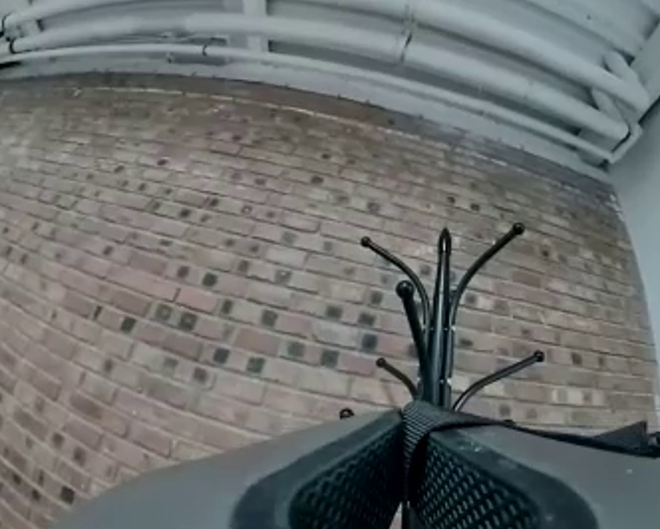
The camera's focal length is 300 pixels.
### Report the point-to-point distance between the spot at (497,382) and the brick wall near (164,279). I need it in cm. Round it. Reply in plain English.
92 centimetres

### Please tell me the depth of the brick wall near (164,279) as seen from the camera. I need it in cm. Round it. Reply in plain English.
Its depth is about 79 centimetres.

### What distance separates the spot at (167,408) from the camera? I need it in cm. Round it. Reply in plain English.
About 64 centimetres.

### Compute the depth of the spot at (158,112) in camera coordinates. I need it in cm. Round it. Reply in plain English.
Estimated at 113 centimetres.

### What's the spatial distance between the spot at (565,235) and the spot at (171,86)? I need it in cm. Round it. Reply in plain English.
Approximately 177 centimetres.

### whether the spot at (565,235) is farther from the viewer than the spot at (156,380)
yes

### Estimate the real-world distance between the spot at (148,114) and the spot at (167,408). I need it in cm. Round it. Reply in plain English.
They're about 112 centimetres apart.

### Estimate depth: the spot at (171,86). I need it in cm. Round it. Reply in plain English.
About 123 centimetres.

